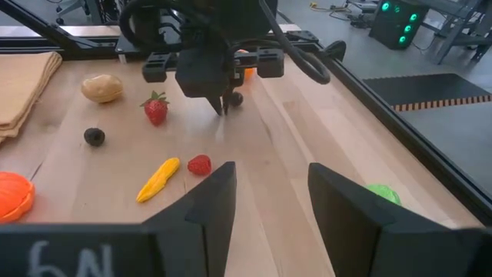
How much lateral travel brings the tool tip in line with the red strawberry @ column 201, row 162 (centimeters)? Left: 6.2 cm.
How far ahead of the fingertips, in the direction they point, is the red strawberry @ column 201, row 162 (centimeters)? 16.4 cm.
